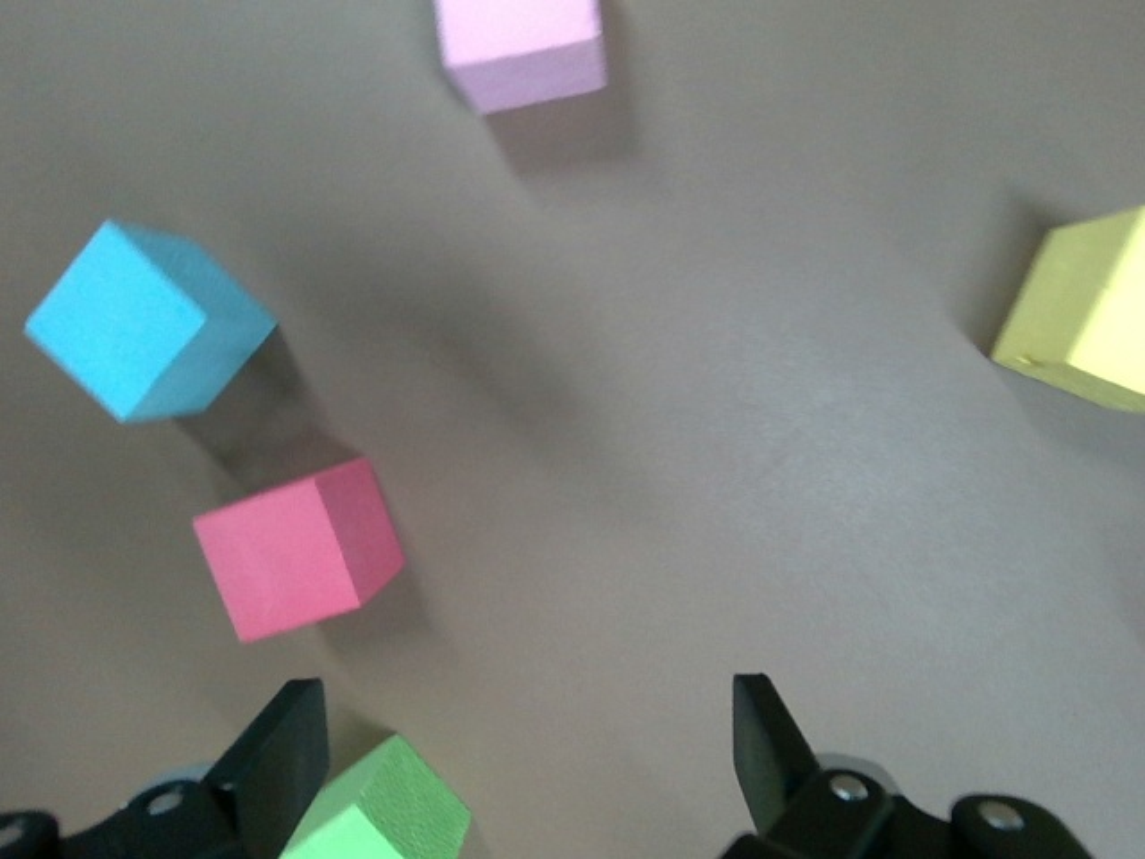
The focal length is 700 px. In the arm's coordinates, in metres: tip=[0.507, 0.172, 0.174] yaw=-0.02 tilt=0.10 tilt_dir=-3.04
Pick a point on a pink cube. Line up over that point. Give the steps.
Pink cube: pixel (510, 52)
Going straight down, the gripper lands at: (588, 506)
Error right in the picture ≈ -0.024 m
Error up in the picture ≈ 0.192 m
Picture right, in the arm's axes = (cos(yaw), sin(yaw)) = (cos(-0.02), sin(-0.02)) = (1.000, -0.020)
Picture up, in the arm's axes = (-sin(yaw), cos(yaw)) = (0.020, 1.000)
Move = error right × picture right + error up × picture up = -0.024 × (1.000, -0.020) + 0.192 × (0.020, 1.000) = (-0.020, 0.192) m
Target = tip + move = (0.507, 0.172) + (-0.020, 0.192) = (0.487, 0.364) m
Length of the move = √((-0.020)² + 0.192²) = 0.193 m
Lined up already (within 0.02 m)? 0.193 ≥ 0.02, so no
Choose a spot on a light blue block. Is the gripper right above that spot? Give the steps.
Light blue block: pixel (145, 321)
Going straight down, the gripper lands at: (588, 506)
Error right in the picture ≈ -0.181 m
Error up in the picture ≈ 0.091 m
Picture right, in the arm's axes = (cos(yaw), sin(yaw)) = (cos(-0.02), sin(-0.02)) = (1.000, -0.020)
Picture up, in the arm's axes = (-sin(yaw), cos(yaw)) = (0.020, 1.000)
Move = error right × picture right + error up × picture up = -0.181 × (1.000, -0.020) + 0.091 × (0.020, 1.000) = (-0.179, 0.095) m
Target = tip + move = (0.507, 0.172) + (-0.179, 0.095) = (0.328, 0.267) m
Length of the move = √((-0.179)² + 0.095²) = 0.203 m
Lined up (within 0.02 m)? 0.203 ≥ 0.02, so no
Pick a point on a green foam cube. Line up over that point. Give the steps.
Green foam cube: pixel (387, 809)
Going straight down, the gripper lands at: (588, 506)
Error right in the picture ≈ -0.091 m
Error up in the picture ≈ -0.135 m
Picture right, in the arm's axes = (cos(yaw), sin(yaw)) = (cos(-0.02), sin(-0.02)) = (1.000, -0.020)
Picture up, in the arm's axes = (-sin(yaw), cos(yaw)) = (0.020, 1.000)
Move = error right × picture right + error up × picture up = -0.091 × (1.000, -0.020) + (-0.135) × (0.020, 1.000) = (-0.094, -0.133) m
Target = tip + move = (0.507, 0.172) + (-0.094, -0.133) = (0.413, 0.039) m
Length of the move = √((-0.094)² + (-0.133)²) = 0.163 m
Lined up already (within 0.02 m)? 0.163 ≥ 0.02, so no
